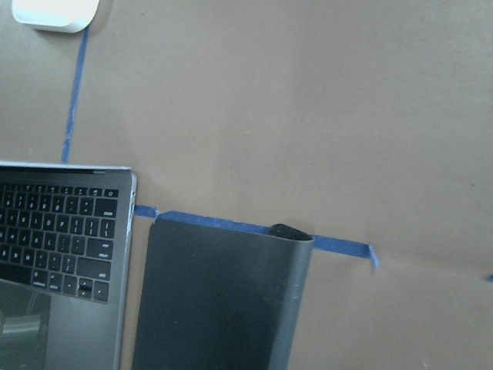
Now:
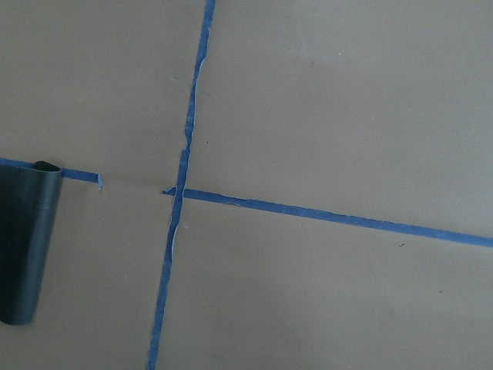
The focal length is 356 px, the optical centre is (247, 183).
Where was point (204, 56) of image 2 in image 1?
out of view
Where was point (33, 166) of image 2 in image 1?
[269, 231]
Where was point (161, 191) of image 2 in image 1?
[487, 276]
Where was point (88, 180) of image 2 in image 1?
[352, 254]
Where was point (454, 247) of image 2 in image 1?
out of view
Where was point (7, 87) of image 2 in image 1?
[236, 126]
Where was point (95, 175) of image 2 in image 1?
[365, 246]
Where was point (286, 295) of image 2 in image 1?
out of view
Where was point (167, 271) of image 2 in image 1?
out of view
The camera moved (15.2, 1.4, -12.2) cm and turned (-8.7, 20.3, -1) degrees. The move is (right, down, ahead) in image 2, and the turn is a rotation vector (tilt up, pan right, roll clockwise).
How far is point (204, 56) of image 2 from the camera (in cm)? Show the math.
In image 1: out of view, so can't triangulate
Estimated depth ≈ 37.4 cm
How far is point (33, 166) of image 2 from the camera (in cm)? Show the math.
In image 1: (269, 231)
Lens distortion: small
Without the rotation = (269, 231) rotated by (8.7, -20.3, 1) degrees = (140, 176)
Parallax in x = 140 - 33 = 107 px
Pixels from centre = 140 - 247 = -107 px
Depth = (focal length * move right - pixels from centre * move ahead) / parallax = (356 * 15.2 - (-107) * (-12.2)) / 107 = (5411.2 - 1305.4) / 107 = 4105.8 / 107 = 38.4 cm
